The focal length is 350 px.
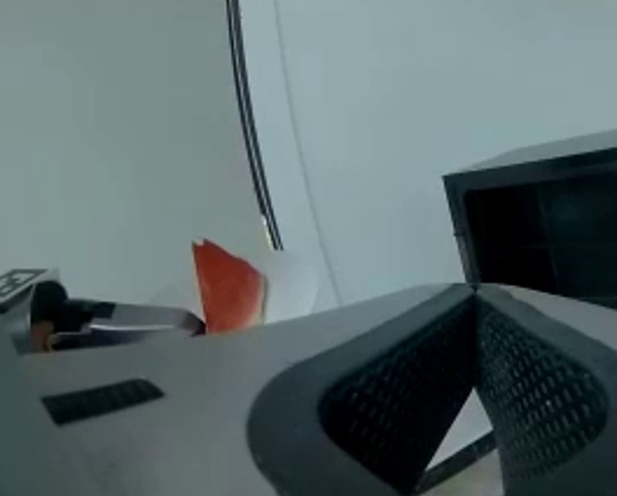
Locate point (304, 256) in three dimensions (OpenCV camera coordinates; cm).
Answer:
(-0.9, 2.1, 99.5)

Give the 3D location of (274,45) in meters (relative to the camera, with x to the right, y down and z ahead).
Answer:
(-0.125, -0.519, 0.891)

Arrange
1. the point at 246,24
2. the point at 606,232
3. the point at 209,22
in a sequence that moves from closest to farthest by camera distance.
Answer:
1. the point at 606,232
2. the point at 246,24
3. the point at 209,22

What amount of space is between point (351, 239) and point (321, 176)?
0.620ft

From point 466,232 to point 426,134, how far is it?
48.2 cm

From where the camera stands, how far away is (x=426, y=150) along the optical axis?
978 millimetres

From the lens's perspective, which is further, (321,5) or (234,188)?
(234,188)

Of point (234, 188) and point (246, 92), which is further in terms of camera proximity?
point (234, 188)

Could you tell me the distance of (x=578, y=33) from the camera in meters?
0.739

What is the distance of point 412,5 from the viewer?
0.887 meters

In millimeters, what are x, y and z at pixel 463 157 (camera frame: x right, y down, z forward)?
(461, -260, 991)

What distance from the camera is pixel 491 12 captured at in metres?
0.904

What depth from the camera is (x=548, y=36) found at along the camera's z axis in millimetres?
854

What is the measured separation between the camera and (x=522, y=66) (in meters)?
0.948

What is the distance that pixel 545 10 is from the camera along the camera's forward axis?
81.7 centimetres

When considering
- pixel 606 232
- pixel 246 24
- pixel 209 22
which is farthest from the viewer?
pixel 209 22

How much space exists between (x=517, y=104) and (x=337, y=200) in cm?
69.3

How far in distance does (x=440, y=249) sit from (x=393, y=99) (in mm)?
471

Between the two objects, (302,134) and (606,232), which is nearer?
(606,232)

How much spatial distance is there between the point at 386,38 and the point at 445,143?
370 mm

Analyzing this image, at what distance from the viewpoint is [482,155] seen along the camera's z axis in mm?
995

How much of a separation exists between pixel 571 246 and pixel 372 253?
53.7 centimetres

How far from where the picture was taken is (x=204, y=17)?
1037mm
